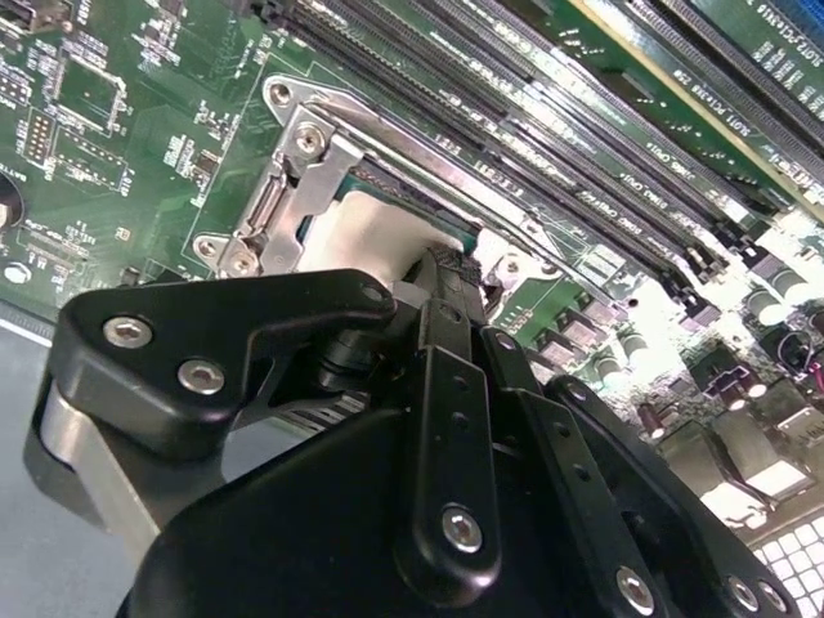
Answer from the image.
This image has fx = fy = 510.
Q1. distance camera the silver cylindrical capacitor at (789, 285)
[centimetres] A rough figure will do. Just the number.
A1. 15

